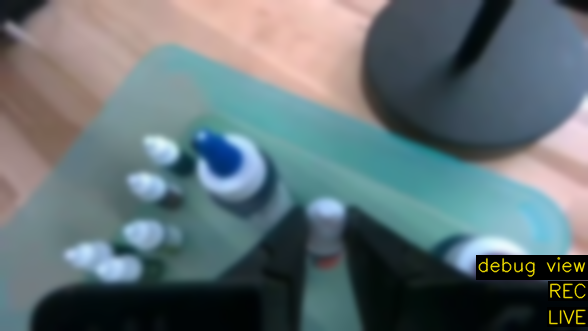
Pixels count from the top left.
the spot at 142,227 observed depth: 17.9 cm.
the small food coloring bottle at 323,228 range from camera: 9.8 cm.
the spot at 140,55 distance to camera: 28.4 cm.
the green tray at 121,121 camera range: 25.9 cm.
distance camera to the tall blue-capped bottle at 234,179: 12.3 cm.
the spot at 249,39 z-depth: 27.3 cm.
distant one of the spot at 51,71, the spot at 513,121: The spot at 51,71.
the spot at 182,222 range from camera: 22.0 cm.
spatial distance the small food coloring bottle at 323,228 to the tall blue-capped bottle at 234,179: 4.5 cm.
